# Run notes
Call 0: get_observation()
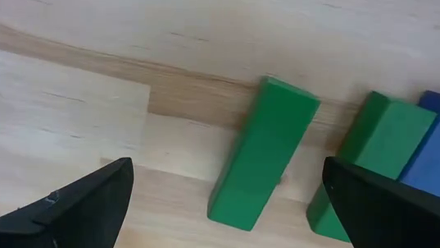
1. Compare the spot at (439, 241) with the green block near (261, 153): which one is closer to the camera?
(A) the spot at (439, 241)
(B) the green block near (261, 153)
(A) the spot at (439, 241)
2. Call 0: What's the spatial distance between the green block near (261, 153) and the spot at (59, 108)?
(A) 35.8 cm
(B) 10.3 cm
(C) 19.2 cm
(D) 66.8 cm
(B) 10.3 cm
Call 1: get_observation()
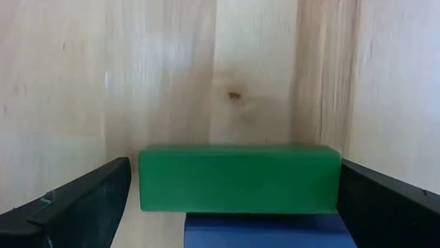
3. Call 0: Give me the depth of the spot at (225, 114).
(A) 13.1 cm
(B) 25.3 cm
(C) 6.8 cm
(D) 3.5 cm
(A) 13.1 cm
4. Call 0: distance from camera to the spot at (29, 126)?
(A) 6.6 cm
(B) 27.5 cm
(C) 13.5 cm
(C) 13.5 cm
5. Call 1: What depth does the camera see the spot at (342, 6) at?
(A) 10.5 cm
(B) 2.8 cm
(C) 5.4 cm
(A) 10.5 cm
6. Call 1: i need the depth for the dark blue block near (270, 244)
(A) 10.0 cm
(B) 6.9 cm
(A) 10.0 cm
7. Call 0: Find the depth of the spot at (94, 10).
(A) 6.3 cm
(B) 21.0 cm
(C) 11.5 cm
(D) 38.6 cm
(C) 11.5 cm
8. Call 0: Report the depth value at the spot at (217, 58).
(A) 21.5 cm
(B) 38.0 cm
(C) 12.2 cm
(C) 12.2 cm
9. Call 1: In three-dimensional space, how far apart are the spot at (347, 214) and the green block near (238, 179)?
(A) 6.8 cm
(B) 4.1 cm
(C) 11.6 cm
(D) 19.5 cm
(B) 4.1 cm
